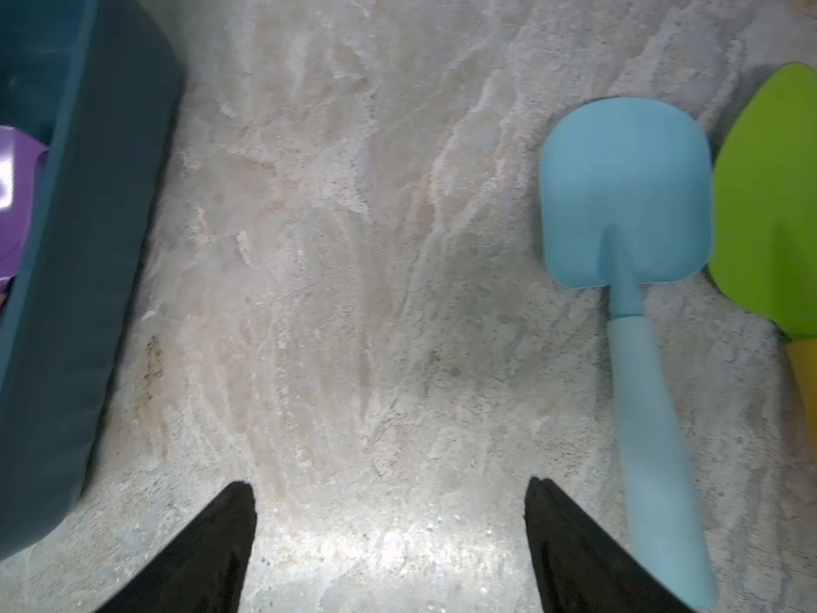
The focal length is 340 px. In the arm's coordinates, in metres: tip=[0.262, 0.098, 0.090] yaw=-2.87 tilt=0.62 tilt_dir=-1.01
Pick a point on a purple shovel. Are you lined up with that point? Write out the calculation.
Purple shovel: pixel (11, 151)
Going straight down, the gripper lands at: (414, 431)
Offset right in the picture ≈ -0.258 m
Offset up in the picture ≈ 0.155 m
Picture right, in the arm's axes = (cos(yaw), sin(yaw)) = (cos(-2.87), sin(-2.87)) = (-0.963, -0.268)
Picture up, in the arm's axes = (-sin(yaw), cos(yaw)) = (0.268, -0.963)
Move = offset right × picture right + offset up × picture up = -0.258 × (-0.963, -0.268) + 0.155 × (0.268, -0.963) = (0.290, -0.080) m
Target = tip + move = (0.262, 0.098) + (0.290, -0.080) = (0.552, 0.018) m
Distance to move = √(0.290² + (-0.080)²) = 0.301 m
Lined up (within 0.02 m)? 0.301 ≥ 0.02, so no
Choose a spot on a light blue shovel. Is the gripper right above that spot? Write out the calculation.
Light blue shovel: pixel (627, 154)
Going straight down, the gripper lands at: (414, 431)
Offset right in the picture ≈ 0.106 m
Offset up in the picture ≈ 0.129 m
Picture right, in the arm's axes = (cos(yaw), sin(yaw)) = (cos(-2.87), sin(-2.87)) = (-0.963, -0.268)
Picture up, in the arm's axes = (-sin(yaw), cos(yaw)) = (0.268, -0.963)
Move = offset right × picture right + offset up × picture up = 0.106 × (-0.963, -0.268) + 0.129 × (0.268, -0.963) = (-0.068, -0.153) m
Target = tip + move = (0.262, 0.098) + (-0.068, -0.153) = (0.194, -0.055) m
Distance to move = √((-0.068)² + (-0.153)²) = 0.167 m
Lined up (within 0.02 m)? 0.167 ≥ 0.02, so no
